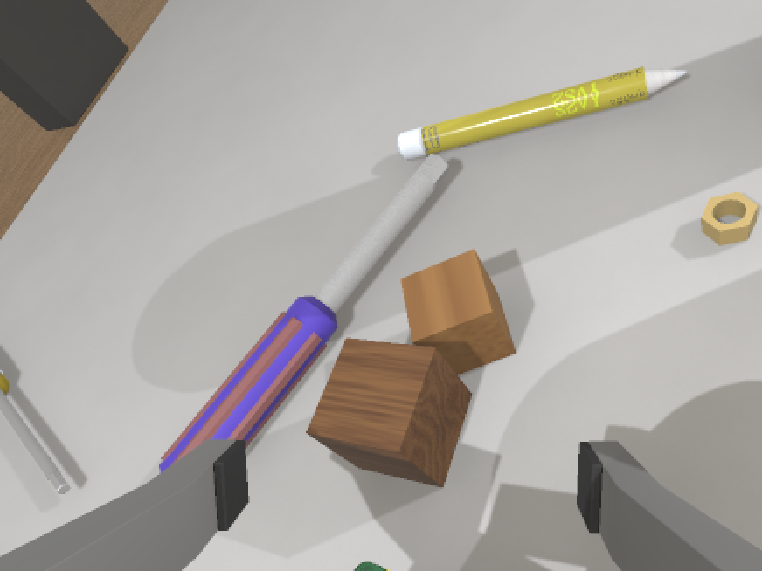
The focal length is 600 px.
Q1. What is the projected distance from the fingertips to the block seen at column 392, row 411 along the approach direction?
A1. 0.9 centimetres

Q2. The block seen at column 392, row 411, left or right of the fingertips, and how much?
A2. left by 0.5 centimetres

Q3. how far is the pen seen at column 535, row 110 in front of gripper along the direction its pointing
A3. 9.4 centimetres

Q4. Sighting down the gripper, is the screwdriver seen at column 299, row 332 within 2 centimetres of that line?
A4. no

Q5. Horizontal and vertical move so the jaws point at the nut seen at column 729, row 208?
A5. right by 9.0 centimetres / up by 6.2 centimetres

